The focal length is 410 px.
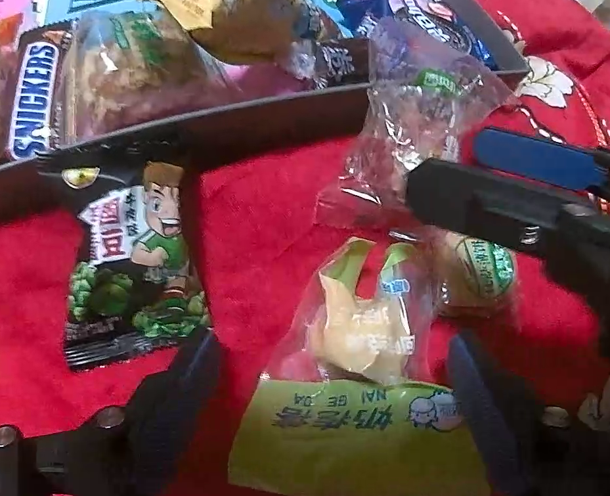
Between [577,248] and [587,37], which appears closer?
[577,248]

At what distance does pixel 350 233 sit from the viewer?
5.84 inches

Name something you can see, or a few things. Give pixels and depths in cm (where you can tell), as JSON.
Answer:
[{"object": "shallow grey tray", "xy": [150, 121]}, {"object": "cartoon packet", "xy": [136, 252], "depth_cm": 10.7}, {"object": "clear bag", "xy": [412, 121]}, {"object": "green-labelled bag", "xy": [366, 390], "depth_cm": 12.0}]

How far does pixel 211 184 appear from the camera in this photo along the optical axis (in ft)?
0.445

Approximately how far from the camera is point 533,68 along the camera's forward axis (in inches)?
9.72

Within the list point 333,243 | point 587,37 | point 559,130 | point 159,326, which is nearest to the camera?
point 159,326

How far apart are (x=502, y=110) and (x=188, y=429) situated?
205 millimetres

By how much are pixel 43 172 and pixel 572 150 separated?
19.4 centimetres

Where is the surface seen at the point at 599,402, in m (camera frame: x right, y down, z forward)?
(0.141, 0.078, 0.149)

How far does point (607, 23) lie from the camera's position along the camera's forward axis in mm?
1007

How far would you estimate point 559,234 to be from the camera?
0.269ft

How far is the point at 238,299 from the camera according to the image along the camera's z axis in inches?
5.15

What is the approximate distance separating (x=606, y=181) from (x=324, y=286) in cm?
12.5

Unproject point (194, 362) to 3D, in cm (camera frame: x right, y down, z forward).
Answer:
(-2.9, 3.0, 10.0)

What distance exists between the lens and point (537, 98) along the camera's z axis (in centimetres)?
20.6

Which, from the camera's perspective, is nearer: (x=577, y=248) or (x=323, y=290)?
(x=577, y=248)

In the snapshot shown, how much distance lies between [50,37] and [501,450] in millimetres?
203

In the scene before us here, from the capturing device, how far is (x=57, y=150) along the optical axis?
0.335 ft
